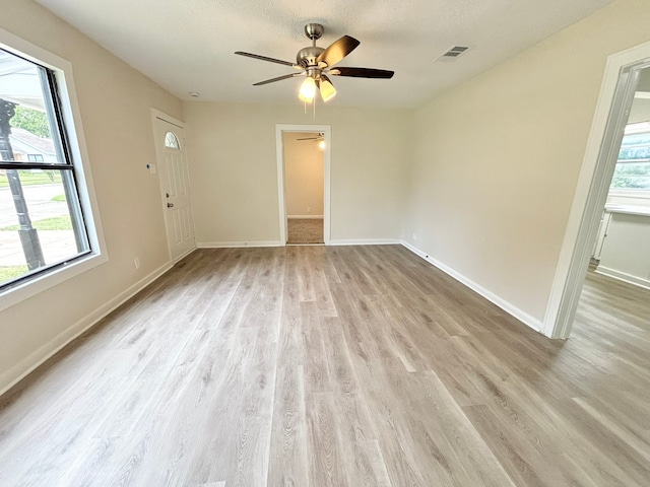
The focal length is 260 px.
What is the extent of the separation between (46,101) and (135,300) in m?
1.93

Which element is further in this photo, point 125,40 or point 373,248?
point 373,248

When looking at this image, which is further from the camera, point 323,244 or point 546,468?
point 323,244

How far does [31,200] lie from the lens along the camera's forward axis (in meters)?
1.95

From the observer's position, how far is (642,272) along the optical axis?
3238 mm

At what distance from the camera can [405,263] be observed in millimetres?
4234

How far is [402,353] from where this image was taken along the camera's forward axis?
2061 mm

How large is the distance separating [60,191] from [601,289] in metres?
5.78

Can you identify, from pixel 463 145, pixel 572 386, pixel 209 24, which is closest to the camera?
pixel 572 386

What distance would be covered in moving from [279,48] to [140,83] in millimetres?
1961

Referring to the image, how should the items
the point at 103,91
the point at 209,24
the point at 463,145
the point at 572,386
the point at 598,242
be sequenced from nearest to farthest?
the point at 572,386 < the point at 209,24 < the point at 103,91 < the point at 463,145 < the point at 598,242

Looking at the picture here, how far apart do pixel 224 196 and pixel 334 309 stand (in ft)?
10.7

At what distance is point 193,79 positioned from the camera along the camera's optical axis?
11.1 feet

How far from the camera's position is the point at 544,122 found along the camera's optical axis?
2.29 m

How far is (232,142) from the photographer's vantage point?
4594 mm

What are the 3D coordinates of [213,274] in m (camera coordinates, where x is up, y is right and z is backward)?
(-0.44, -1.57, -3.67)

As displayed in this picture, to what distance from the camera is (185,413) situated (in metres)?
1.52

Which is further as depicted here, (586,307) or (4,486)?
(586,307)

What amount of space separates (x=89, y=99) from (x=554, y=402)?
14.3 ft

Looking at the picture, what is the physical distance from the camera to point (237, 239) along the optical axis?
5047 mm

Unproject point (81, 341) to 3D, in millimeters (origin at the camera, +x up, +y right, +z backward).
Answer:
(-811, -2014, -2150)

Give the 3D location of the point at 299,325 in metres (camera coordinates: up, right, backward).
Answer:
(-0.77, -0.24, -2.44)

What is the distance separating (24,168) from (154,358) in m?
1.67
